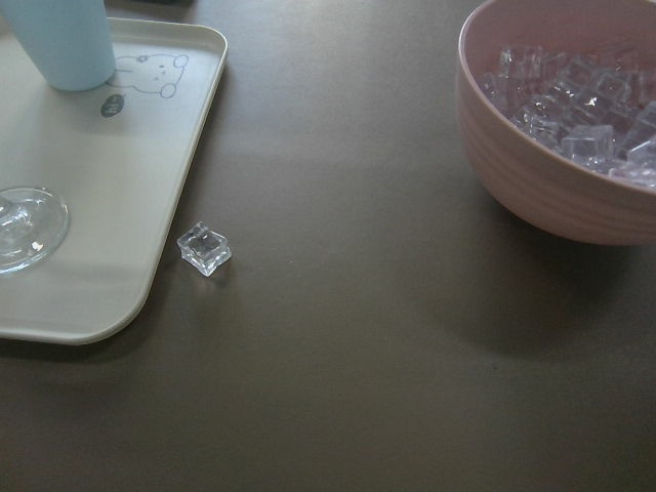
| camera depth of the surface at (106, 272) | 290 mm. |
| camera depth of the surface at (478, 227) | 327 mm. |
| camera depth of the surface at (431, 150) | 367 mm. |
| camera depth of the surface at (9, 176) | 330 mm. |
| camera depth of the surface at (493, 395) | 261 mm. |
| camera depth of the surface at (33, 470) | 228 mm. |
